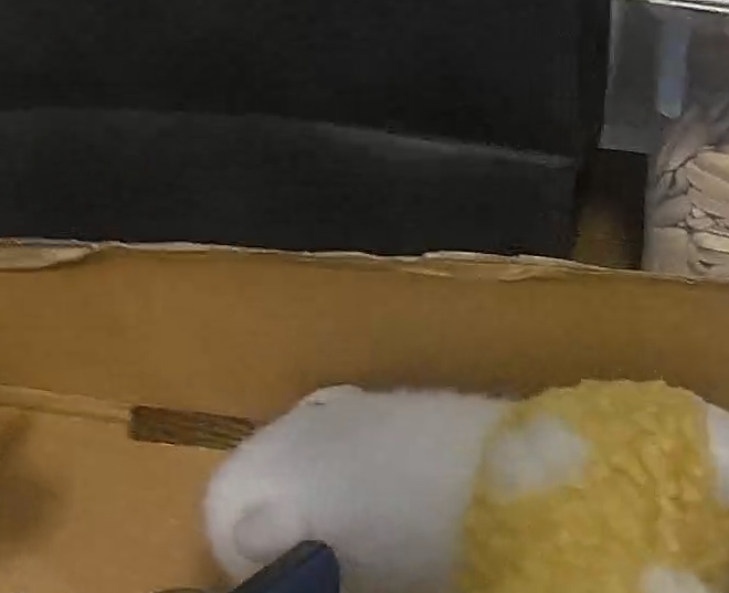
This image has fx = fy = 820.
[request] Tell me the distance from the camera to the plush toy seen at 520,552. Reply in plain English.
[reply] The camera is separated from the plush toy seen at 520,552 by 12.4 centimeters.
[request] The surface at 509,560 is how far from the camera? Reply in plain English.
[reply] Along the camera's viewing axis, the surface at 509,560 is 12.5 centimeters out.
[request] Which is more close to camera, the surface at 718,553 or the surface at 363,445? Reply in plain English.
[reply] Between the surface at 718,553 and the surface at 363,445, the one closer to the camera is the surface at 718,553.
